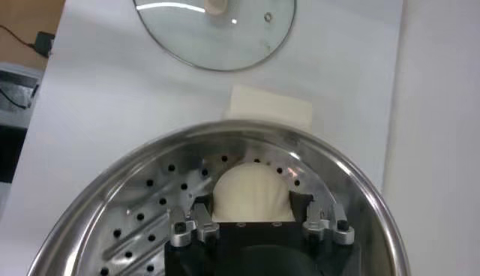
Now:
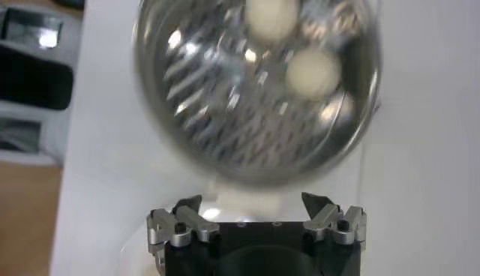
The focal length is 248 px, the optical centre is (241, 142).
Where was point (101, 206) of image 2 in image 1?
out of view
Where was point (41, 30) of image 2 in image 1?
[17, 86]
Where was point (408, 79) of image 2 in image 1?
[426, 198]
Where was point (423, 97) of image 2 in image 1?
[444, 219]
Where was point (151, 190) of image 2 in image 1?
out of view
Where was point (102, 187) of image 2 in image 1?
out of view
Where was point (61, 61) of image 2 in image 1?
hidden
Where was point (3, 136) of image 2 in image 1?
out of view
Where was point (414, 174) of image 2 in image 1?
out of view
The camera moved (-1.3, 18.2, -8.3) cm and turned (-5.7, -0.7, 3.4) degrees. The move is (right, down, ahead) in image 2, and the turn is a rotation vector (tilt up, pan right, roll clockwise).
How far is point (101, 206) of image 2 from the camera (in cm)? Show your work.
Match in image 1: out of view, so can't triangulate
Depth by eye ≈ 44.7 cm
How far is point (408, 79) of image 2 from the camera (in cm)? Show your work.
Match in image 1: (426, 198)
Lens distortion: small
Without the rotation = (426, 198) rotated by (5.7, 0.7, -3.4) degrees = (430, 162)
Parallax in y = 162 - 79 = 83 px
Pixels from centre = 162 - 142 = 20 px
Depth = (focal length × move down - pixels from centre × move ahead) / parallax = (248 × 18.2 - 20 × (-8.3)) / 83 = (4513.6 - (-166)) / 83 = 4679.6 / 83 = 56.4 cm
